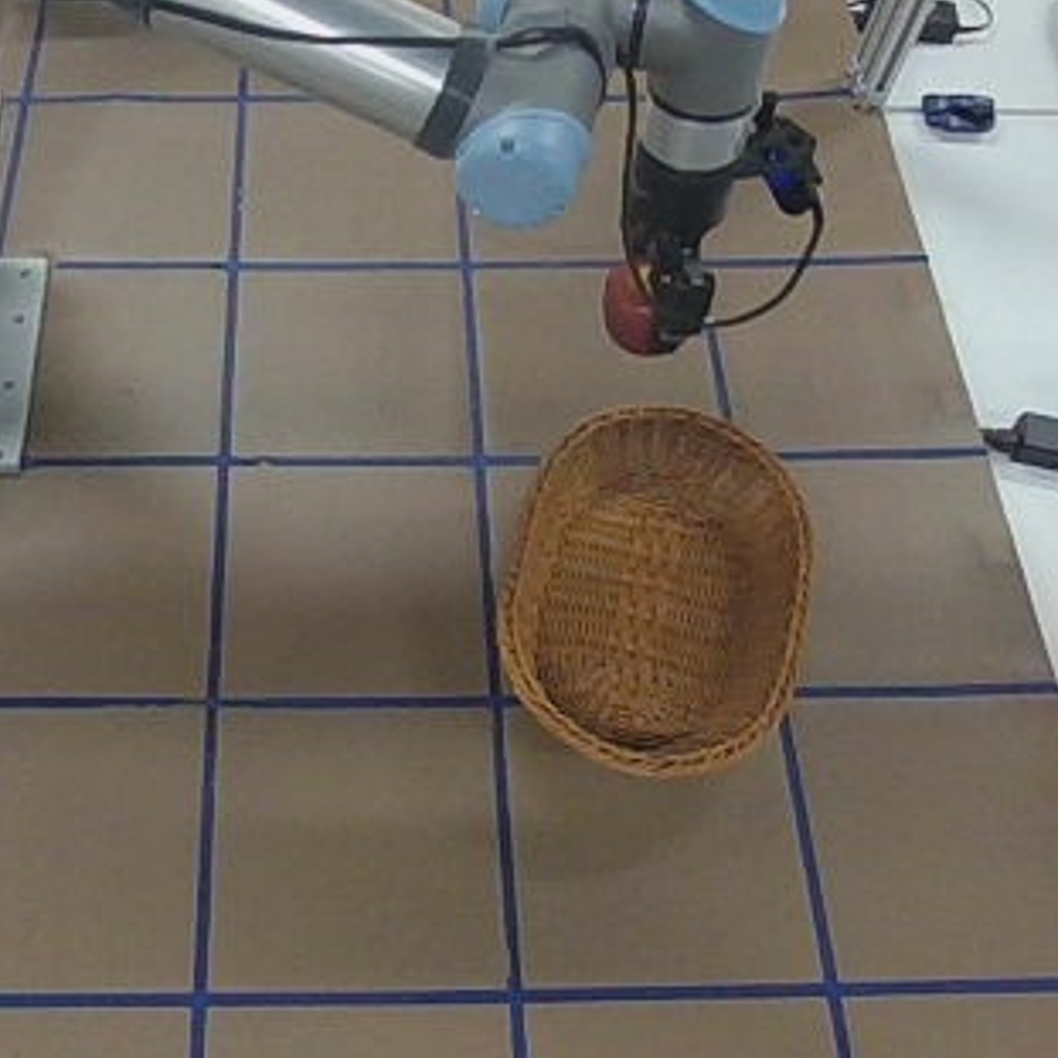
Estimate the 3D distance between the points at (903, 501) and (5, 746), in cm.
83.0
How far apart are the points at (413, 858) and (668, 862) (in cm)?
20.3
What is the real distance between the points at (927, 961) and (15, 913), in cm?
70.1
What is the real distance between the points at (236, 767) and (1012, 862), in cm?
62.1
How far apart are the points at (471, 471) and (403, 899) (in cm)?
40.2
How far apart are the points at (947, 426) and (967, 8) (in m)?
0.740
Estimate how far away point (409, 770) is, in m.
1.035
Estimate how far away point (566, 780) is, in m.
1.028
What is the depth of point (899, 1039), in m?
0.928
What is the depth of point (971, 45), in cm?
157.0
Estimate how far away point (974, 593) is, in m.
1.109
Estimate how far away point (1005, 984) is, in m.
0.949
